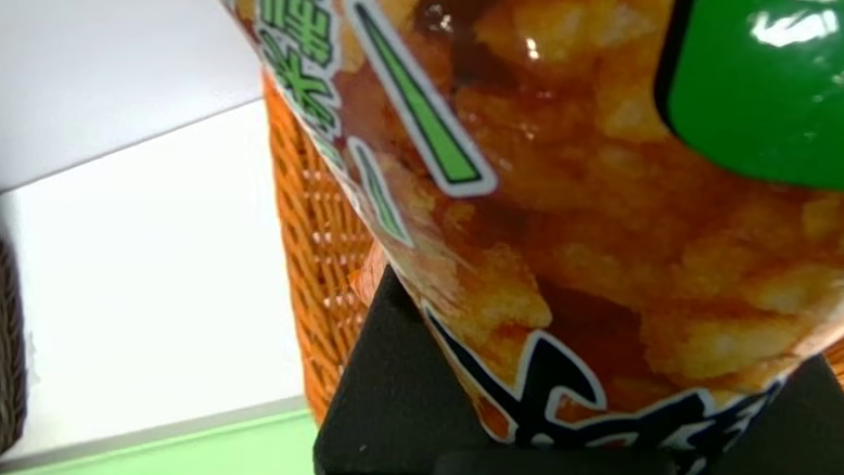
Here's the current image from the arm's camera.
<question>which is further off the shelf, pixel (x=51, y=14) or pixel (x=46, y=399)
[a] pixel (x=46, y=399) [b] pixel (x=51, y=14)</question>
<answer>b</answer>
